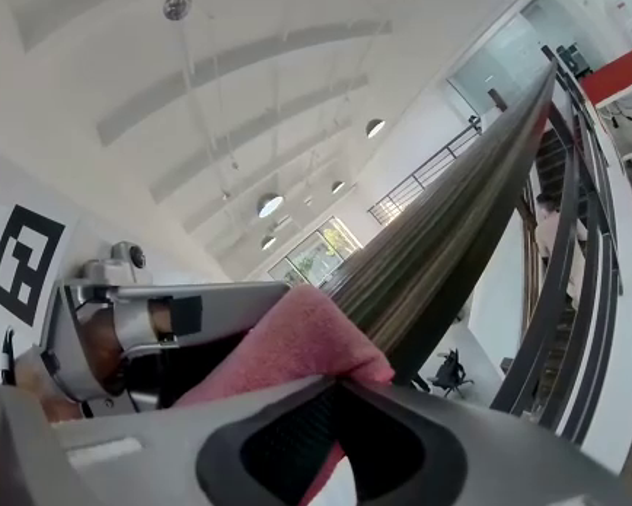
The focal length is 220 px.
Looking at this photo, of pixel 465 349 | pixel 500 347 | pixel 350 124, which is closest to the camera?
pixel 500 347

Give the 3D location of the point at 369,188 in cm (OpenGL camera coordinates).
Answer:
(168.0, 207.8, -685.1)

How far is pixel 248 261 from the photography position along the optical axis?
5.725 m

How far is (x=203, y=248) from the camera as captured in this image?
4928mm

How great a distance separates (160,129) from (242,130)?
4.245ft

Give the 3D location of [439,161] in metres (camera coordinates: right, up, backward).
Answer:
(2.723, 2.125, -4.381)

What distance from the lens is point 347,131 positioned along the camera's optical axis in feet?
17.407

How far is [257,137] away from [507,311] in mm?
4318

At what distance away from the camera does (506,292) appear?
1.824 meters

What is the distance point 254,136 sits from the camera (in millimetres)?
3471

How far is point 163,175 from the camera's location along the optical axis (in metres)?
2.785

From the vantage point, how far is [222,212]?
4.490m

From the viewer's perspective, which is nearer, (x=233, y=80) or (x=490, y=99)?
(x=233, y=80)

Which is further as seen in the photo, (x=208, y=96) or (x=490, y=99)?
(x=490, y=99)

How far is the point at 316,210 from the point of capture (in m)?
6.069

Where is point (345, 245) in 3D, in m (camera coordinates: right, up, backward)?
(0.935, 0.235, -6.868)

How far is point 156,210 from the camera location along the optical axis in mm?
3102

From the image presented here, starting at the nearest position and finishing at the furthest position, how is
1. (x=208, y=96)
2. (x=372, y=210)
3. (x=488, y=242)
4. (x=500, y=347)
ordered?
(x=488, y=242)
(x=500, y=347)
(x=208, y=96)
(x=372, y=210)

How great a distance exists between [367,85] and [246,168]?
10.306 feet

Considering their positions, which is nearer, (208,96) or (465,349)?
(208,96)

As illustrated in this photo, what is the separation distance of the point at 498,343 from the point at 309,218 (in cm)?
512.4

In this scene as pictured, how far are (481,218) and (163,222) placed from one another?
4156 millimetres

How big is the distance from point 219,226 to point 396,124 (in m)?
4.749
